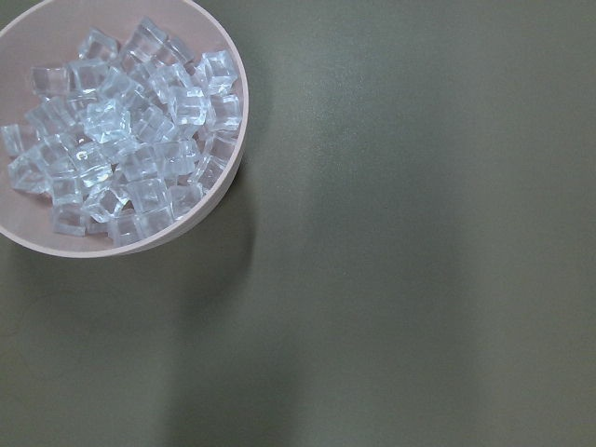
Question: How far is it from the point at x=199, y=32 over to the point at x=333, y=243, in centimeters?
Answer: 19.3cm

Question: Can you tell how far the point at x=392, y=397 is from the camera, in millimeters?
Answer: 329mm

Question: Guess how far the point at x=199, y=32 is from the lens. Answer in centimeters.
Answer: 31.9cm

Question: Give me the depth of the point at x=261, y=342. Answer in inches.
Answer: 13.5in

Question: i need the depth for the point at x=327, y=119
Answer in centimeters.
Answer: 38.3cm

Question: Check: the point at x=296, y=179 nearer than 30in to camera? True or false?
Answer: true

